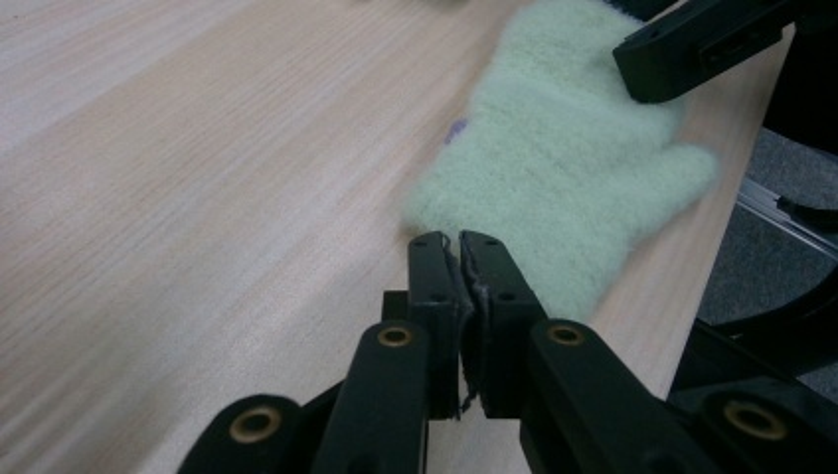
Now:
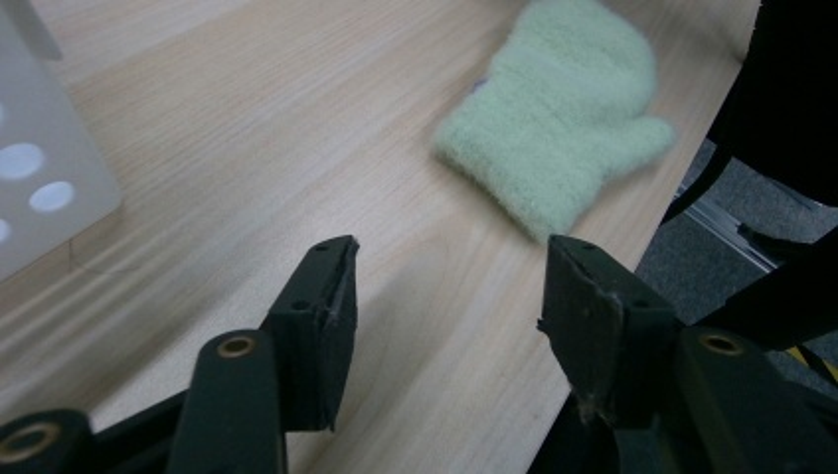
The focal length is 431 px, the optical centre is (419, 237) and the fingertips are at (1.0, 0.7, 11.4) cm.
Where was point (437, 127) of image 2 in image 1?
[406, 193]
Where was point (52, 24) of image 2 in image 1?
out of view
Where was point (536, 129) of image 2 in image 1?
[534, 188]
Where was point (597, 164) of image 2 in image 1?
[621, 225]
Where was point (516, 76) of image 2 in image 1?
[503, 116]
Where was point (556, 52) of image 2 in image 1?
[553, 77]
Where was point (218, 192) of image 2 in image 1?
[121, 322]
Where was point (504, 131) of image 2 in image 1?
[491, 197]
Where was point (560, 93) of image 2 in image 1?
[563, 134]
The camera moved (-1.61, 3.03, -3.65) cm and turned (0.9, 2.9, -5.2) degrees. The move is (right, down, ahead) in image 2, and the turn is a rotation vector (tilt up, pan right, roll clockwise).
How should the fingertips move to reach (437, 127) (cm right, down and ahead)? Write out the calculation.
Match in image 1: (406, 193)
Lens distortion: small
Corrected for the turn = (406, 193) rotated by (-0.9, -2.9, 5.2) degrees = (388, 198)
Shift in y = 198 - 127 = 71 px
Pixels from centre = 198 - 237 = -39 px
Depth = (focal length * move down - pixels from centre * move ahead) / shift = (431 * 3.03 - (-39) * (-3.65)) / 71 = (1305.93 - 142.35) / 71 = 1163.58 / 71 = 16.4 cm
Right of the camera = (x - centre x) * depth / focal length = (437 - 419) * 16.4 / 431 = 0.7 cm
Down from the camera = (y - centre y) * depth / focal length = (127 - 237) * 16.4 / 431 = -4.2 cm
From the fingertips = (right, down, depth) - fingertips = (0.7, -4.2, 16.4) - (1.0, 0.7, 11.4) = (-0.3, -4.9, 5.0) cm
Between the fingers? no
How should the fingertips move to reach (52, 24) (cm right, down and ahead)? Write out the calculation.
Match in image 1: out of view, so can't triangulate
Depth ~ 15.0 cm
Right of the camera ~ -12.9 cm
Down from the camera ~ -7.5 cm
From the fingertips = (right, down, depth) - fingertips = (-12.9, -7.5, 15.0) - (1.0, 0.7, 11.4) = (-13.9, -8.2, 3.6) cm
Between the fingers? no
